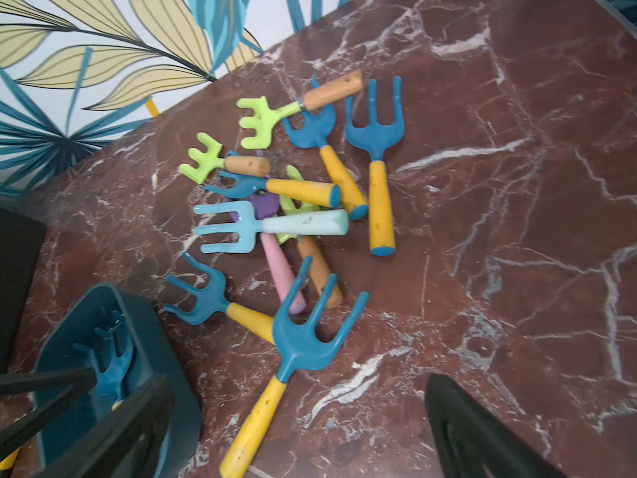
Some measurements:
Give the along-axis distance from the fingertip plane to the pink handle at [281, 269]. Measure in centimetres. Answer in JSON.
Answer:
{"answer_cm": 20.0}
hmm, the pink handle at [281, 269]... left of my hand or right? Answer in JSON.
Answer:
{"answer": "left"}
